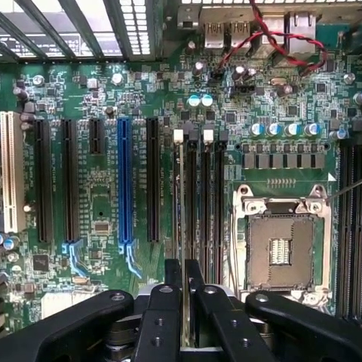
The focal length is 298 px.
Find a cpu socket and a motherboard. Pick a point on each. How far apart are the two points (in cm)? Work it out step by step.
Cpu socket: pixel (287, 244), depth ≈ 22.5 cm
Motherboard: pixel (107, 220), depth ≈ 22.6 cm
Gap in the image plane ≈ 13.8 cm
Depth gap = 22.6 - 22.5 = 0.1 cm
Straight-line distance = √(gap in the image plane² + depth gap²) = √(13.8² + 0.1²) = 13.8 cm
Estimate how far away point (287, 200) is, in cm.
21.9
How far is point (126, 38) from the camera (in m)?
0.179
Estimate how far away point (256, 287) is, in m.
0.225
